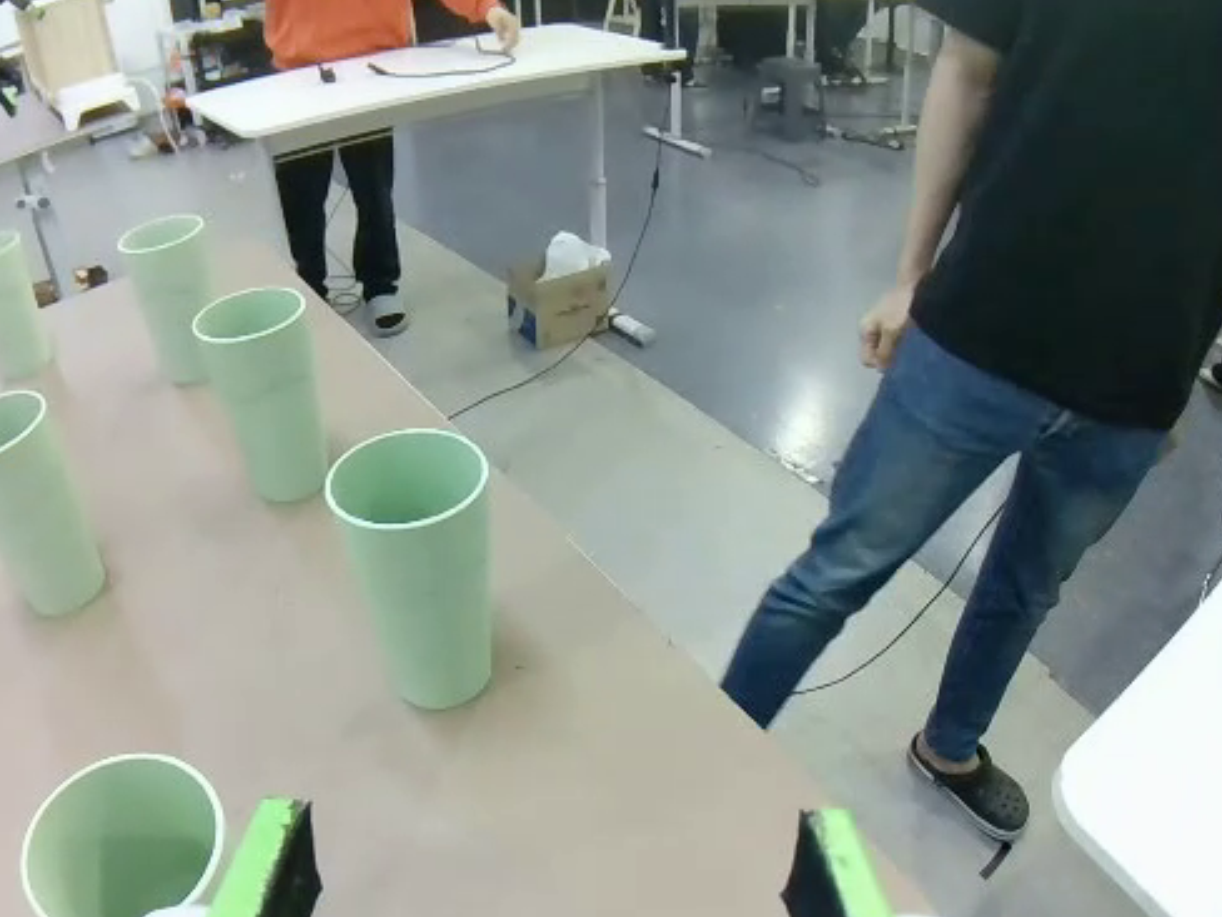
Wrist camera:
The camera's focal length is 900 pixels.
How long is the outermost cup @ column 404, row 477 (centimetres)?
Approx. 17.0 cm.

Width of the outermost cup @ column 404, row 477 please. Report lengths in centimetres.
Approx. 7.3 cm.

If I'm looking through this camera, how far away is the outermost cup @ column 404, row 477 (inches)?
Approx. 20.8 in.

